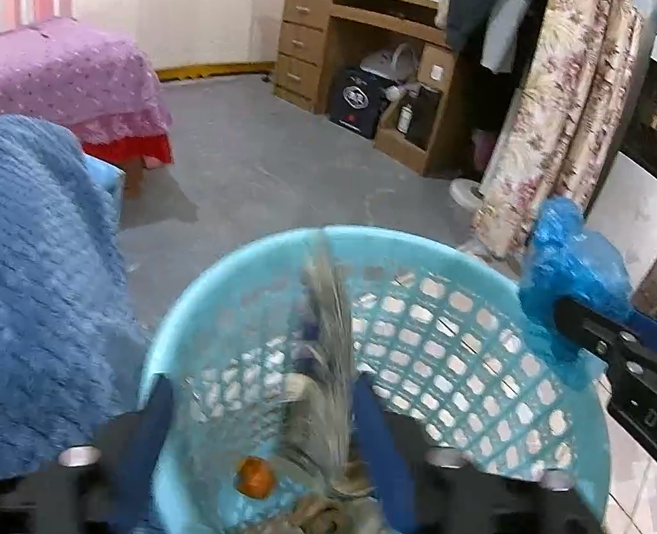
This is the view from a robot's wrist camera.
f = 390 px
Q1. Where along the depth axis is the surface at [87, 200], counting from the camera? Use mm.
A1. Somewhere near 343 millimeters.

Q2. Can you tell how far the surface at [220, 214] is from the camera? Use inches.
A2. It's about 44.2 inches away.

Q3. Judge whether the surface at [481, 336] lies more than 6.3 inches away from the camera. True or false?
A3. true

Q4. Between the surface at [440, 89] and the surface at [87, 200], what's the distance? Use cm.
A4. It's about 144.6 centimeters.

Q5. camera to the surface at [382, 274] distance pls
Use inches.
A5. I'd estimate 11.0 inches.

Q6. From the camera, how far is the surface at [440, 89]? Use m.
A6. About 1.431 meters from the camera.

